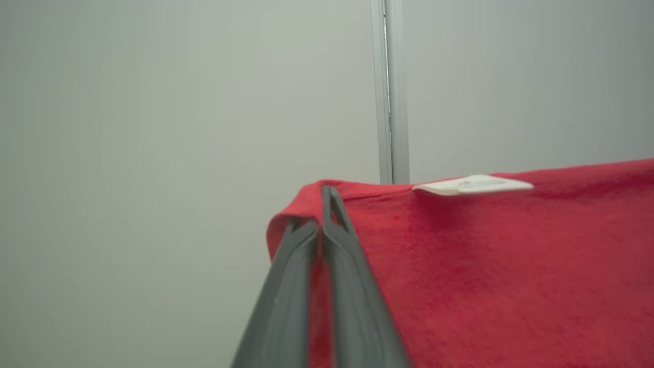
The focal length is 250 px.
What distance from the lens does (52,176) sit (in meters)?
0.492

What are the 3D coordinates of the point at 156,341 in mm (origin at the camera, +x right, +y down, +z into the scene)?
(-375, 366, 527)

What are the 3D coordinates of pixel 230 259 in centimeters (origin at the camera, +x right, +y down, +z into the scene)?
(-20.9, 18.4, 54.2)

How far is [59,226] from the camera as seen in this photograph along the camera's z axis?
497mm

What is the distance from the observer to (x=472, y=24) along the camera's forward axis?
23.21 inches

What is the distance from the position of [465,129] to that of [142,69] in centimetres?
73.5

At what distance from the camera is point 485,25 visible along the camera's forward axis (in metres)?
0.593

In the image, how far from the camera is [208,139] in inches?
20.86

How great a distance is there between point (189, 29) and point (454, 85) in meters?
0.609

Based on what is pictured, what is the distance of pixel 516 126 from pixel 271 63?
61.5cm

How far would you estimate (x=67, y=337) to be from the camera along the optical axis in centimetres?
50.5

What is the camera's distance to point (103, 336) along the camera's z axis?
20.24 inches

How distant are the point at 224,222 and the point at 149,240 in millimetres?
160

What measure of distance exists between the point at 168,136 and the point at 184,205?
148mm

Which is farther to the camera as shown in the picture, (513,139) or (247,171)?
(513,139)

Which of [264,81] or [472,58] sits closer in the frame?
[264,81]

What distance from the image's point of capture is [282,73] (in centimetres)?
54.4

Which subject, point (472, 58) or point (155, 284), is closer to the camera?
point (155, 284)

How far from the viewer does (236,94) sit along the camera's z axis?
534mm

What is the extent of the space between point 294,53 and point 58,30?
0.490 m

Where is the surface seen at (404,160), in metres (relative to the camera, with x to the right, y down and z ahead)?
(0.184, -0.034, 0.597)
